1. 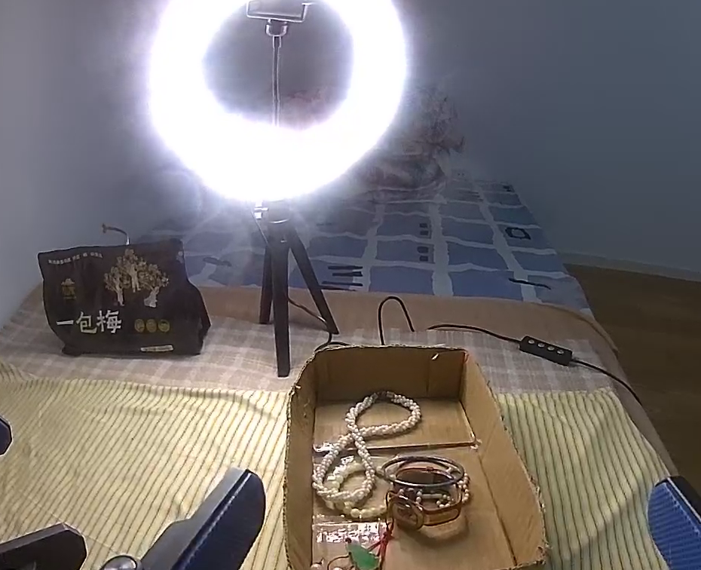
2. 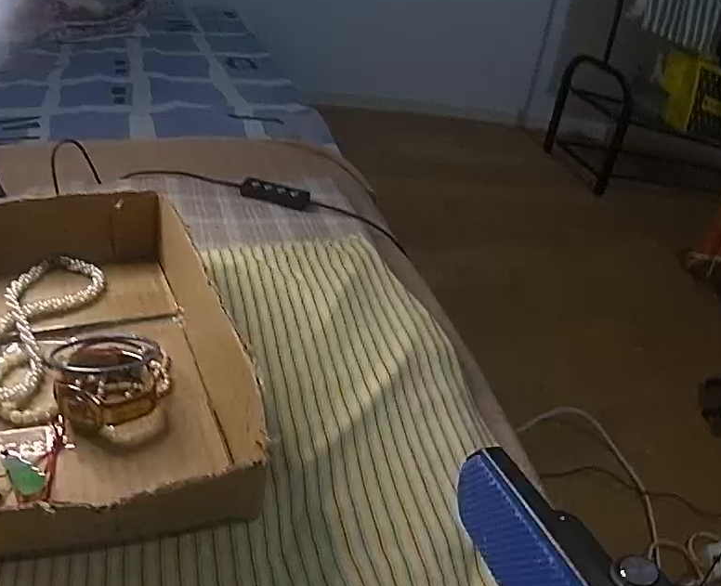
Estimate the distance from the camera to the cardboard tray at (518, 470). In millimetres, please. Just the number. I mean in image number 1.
317

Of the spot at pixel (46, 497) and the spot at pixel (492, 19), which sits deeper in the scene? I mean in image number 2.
spot at pixel (492, 19)

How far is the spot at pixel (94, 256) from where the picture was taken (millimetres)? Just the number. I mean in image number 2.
414

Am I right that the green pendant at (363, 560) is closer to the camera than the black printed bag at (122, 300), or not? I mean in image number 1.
yes

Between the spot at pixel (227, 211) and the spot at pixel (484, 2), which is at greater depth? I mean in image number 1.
spot at pixel (484, 2)

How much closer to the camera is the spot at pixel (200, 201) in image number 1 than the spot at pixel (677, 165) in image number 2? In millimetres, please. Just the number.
869

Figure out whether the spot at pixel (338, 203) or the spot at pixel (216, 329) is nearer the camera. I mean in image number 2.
spot at pixel (216, 329)

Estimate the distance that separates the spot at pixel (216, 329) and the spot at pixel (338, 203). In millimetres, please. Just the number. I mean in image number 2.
280

